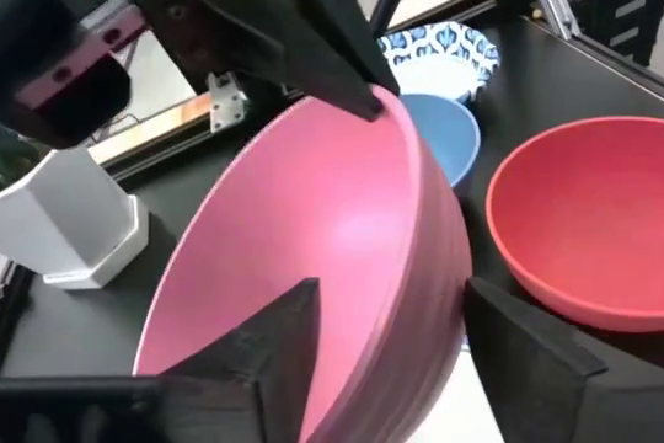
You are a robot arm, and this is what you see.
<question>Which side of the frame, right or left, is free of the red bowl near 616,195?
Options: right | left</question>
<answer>left</answer>
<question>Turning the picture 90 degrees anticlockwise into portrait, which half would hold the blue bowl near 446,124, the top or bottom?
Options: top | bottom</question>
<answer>top</answer>
